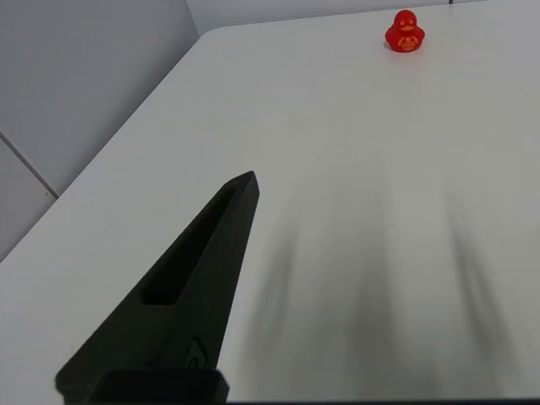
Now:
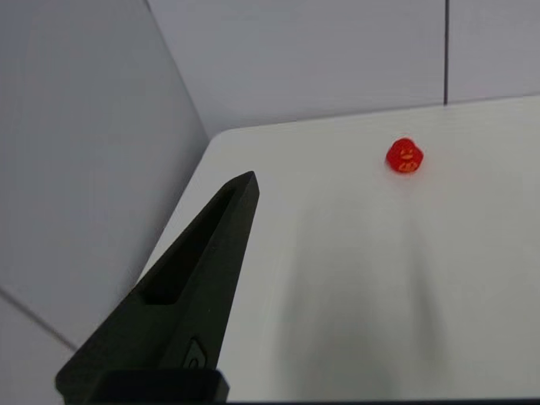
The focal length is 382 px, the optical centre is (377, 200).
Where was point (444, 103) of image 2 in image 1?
[449, 2]
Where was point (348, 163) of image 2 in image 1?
[344, 46]
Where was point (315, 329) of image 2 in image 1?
[297, 166]
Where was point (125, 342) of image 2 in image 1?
on the gripper
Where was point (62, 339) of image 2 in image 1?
[18, 157]
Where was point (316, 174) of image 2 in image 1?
[310, 55]
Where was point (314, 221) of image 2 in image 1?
[304, 88]
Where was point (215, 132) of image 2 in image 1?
[205, 29]
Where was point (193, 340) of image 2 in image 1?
on the gripper
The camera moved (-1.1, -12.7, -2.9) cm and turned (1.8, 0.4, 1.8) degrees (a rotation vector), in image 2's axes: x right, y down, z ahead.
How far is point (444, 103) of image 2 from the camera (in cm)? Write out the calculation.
In image 1: (449, 2)
Lens distortion: small
Without the rotation = (449, 2) rotated by (-1.8, -0.4, -1.8) degrees = (439, 15)
Parallax in y = 15 - 103 = -88 px
Pixels from centre = 15 - 200 = -185 px
Depth = (focal length * move down - pixels from centre * move ahead) / parallax = (382 * (-12.7) - (-185) * (-2.9)) / (-88) = (-4851.4 - 536.5) / (-88) = -5387.9 / (-88) = 61.2 cm
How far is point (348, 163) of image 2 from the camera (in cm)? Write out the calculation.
In image 1: (344, 46)
Lens distortion: small
Without the rotation = (344, 46) rotated by (-1.8, -0.4, -1.8) degrees = (337, 61)
Parallax in y = 61 - 163 = -102 px
Pixels from centre = 61 - 200 = -139 px
Depth = (focal length * move down - pixels from centre * move ahead) / parallax = (382 * (-12.7) - (-139) * (-2.9)) / (-102) = (-4851.4 - 403.1) / (-102) = -5254.5 / (-102) = 51.5 cm
